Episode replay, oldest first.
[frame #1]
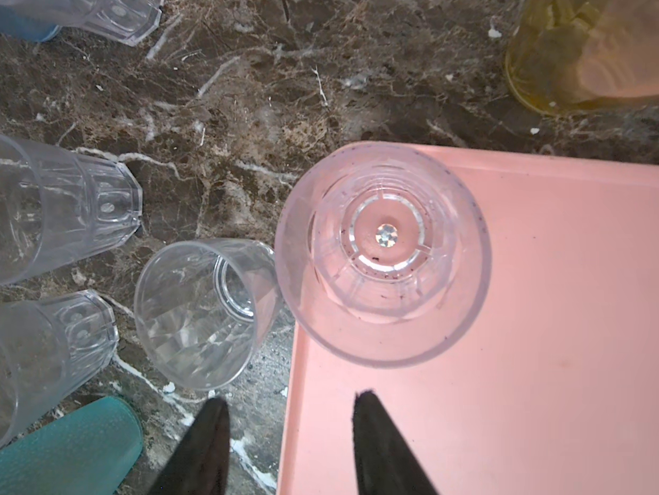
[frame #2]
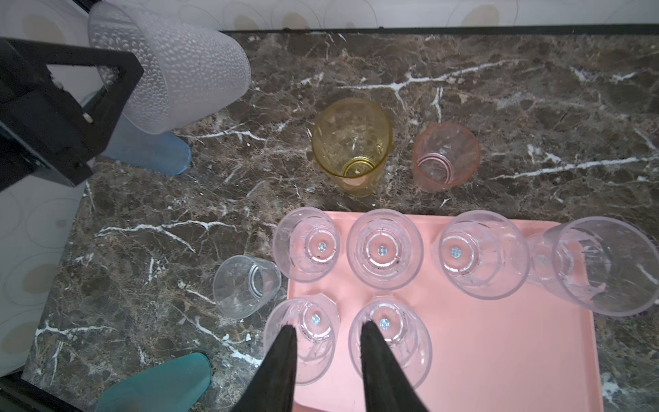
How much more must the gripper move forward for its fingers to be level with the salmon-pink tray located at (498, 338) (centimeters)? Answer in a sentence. It's 12.6 cm.
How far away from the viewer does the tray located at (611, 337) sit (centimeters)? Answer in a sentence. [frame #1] That's 19.4 cm.
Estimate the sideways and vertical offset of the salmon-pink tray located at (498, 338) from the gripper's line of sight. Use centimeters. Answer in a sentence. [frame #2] 21.8 cm to the right and 18.8 cm down should do it.
